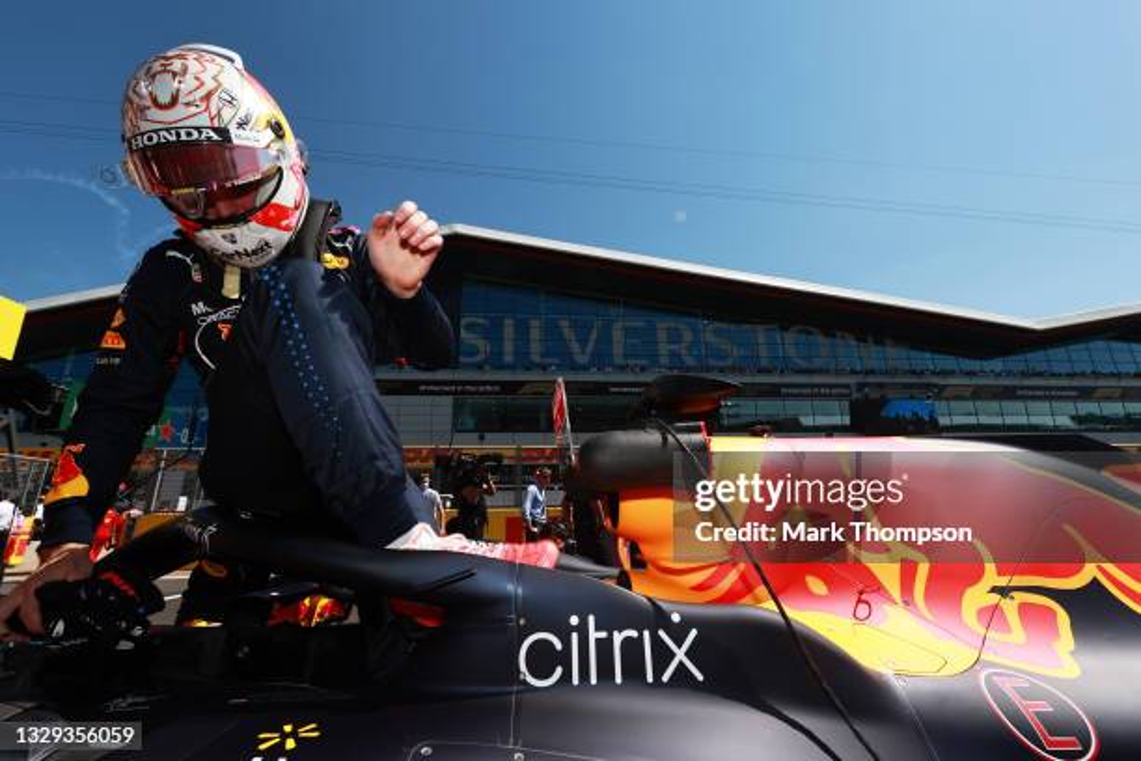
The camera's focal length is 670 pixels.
Please estimate how far the helmet visor located at (198, 166) lies from the navy blue race suit located at (260, 385). about 342 mm
depth of the white racing helmet about 946 mm
Guess how far the helmet visor located at (198, 166) is from the lens. about 950 mm
